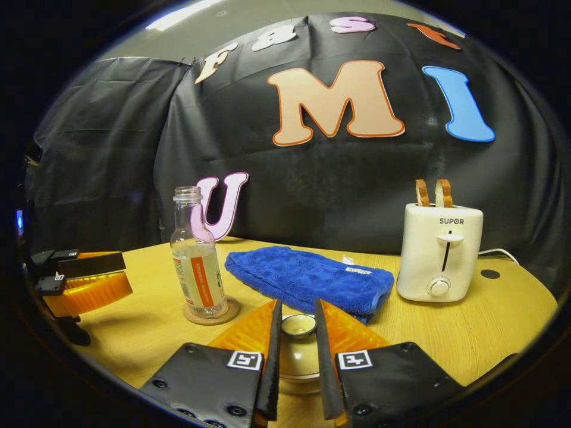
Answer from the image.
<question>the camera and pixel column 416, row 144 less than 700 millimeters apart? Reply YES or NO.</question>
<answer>YES</answer>
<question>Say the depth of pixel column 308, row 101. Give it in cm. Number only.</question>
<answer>51</answer>
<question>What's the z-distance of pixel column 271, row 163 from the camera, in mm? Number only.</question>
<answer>639</answer>
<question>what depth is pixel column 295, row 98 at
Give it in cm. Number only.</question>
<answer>52</answer>
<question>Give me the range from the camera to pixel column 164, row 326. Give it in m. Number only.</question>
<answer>0.20</answer>
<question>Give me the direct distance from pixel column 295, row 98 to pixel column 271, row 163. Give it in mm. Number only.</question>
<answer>269</answer>
